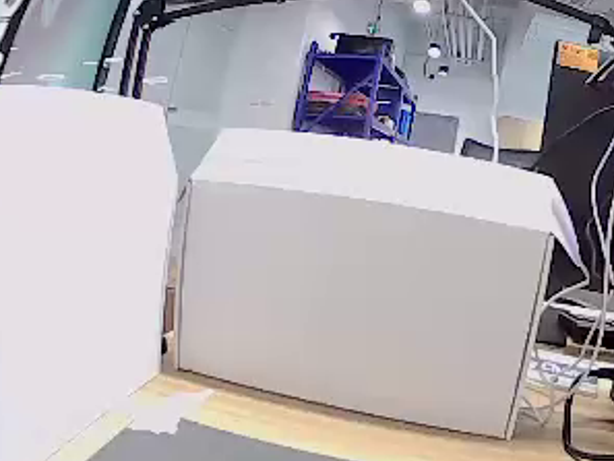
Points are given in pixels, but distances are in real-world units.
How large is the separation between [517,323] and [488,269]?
5.3 cm

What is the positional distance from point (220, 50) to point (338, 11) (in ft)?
3.836

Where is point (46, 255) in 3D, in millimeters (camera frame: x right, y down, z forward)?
(-194, 7, 355)

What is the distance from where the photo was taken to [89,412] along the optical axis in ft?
1.404

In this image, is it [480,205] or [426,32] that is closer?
[480,205]

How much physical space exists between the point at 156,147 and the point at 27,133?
21.1cm

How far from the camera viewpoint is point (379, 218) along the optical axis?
49.6cm

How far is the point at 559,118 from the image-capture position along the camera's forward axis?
609 millimetres

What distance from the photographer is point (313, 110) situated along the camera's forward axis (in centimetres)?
441.4

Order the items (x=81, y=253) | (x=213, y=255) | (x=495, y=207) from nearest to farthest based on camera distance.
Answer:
(x=81, y=253) → (x=495, y=207) → (x=213, y=255)

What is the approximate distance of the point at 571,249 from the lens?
490mm

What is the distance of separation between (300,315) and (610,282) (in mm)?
334

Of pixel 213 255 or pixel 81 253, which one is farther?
pixel 213 255

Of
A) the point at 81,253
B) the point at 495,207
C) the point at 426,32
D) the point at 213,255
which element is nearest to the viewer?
the point at 81,253

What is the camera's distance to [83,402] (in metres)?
0.418

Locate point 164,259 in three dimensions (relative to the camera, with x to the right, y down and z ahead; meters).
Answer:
(-0.145, 0.023, 0.555)

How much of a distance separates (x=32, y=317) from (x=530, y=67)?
4.995 metres

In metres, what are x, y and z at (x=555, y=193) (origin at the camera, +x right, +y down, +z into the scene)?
(0.220, -0.037, 0.495)

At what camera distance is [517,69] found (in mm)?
4677

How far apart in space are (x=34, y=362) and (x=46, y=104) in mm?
178

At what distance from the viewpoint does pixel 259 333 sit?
547mm

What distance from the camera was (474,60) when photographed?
4.835m

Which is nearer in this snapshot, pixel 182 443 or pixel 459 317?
pixel 182 443
